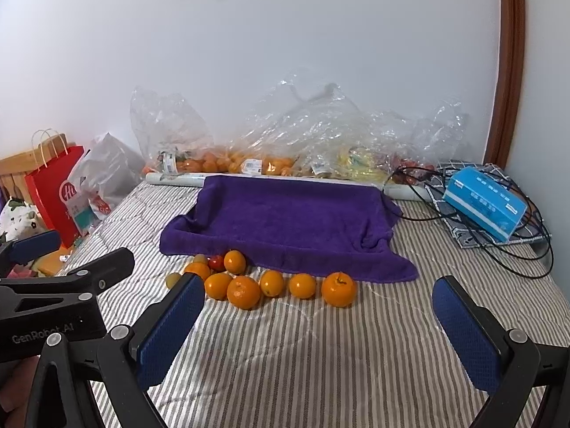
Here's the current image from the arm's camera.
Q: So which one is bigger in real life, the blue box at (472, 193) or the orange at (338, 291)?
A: blue box
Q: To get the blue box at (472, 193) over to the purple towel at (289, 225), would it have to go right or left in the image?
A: left
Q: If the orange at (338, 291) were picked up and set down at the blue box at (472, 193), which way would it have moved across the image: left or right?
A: right
